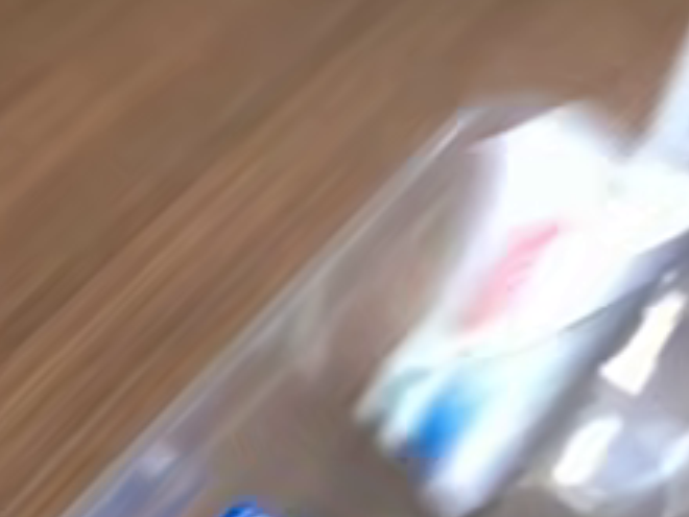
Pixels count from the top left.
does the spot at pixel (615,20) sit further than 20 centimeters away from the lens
Yes.
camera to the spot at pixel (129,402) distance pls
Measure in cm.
Close to 36.1 centimeters.
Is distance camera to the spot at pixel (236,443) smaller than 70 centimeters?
Yes.
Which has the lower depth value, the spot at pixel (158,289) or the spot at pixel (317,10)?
The spot at pixel (158,289) is nearer.
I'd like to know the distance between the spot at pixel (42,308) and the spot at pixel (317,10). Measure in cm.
That's roughly 18.8 centimeters.
